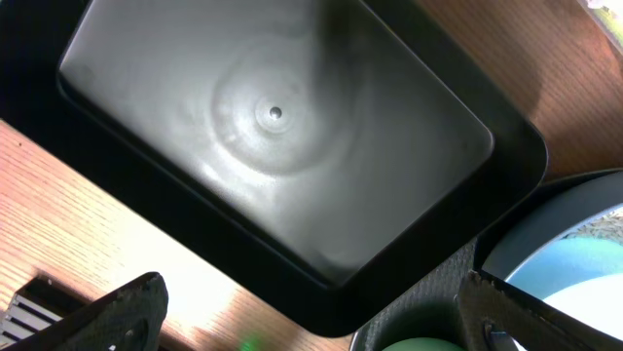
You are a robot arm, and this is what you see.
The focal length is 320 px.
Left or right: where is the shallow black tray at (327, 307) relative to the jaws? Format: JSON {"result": "right"}
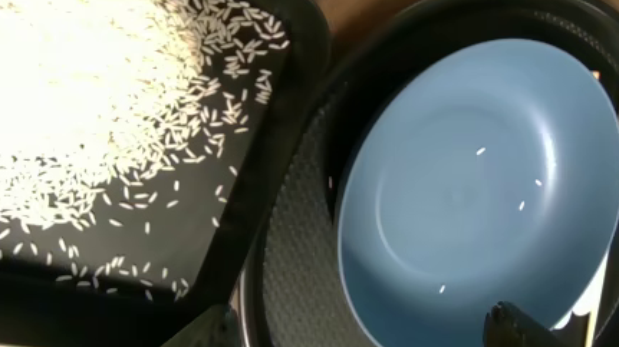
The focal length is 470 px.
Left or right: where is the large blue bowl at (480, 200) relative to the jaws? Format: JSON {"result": "right"}
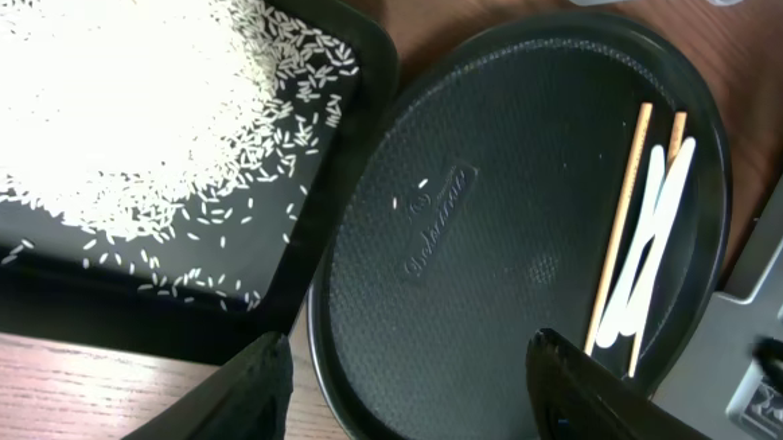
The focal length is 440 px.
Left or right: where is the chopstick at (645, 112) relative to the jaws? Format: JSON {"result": "right"}
